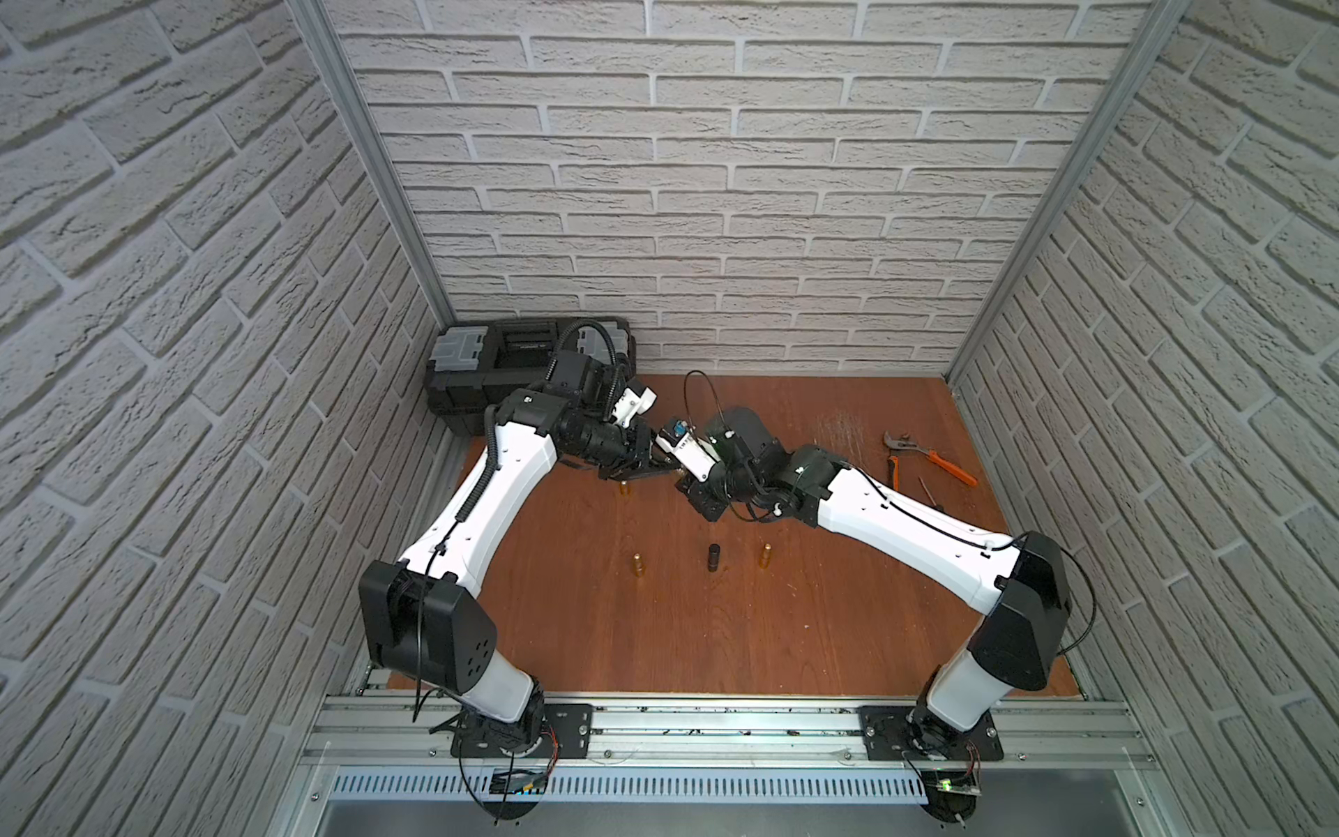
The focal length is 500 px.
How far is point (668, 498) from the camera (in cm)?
101.7
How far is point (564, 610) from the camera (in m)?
0.87
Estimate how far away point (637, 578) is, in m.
0.91
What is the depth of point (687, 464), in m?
0.69
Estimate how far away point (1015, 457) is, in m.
1.04
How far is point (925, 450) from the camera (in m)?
1.08
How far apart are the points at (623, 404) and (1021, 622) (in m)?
0.52
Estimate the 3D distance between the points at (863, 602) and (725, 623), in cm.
24.7
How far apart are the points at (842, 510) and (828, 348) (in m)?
0.77
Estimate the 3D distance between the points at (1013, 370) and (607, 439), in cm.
88.6
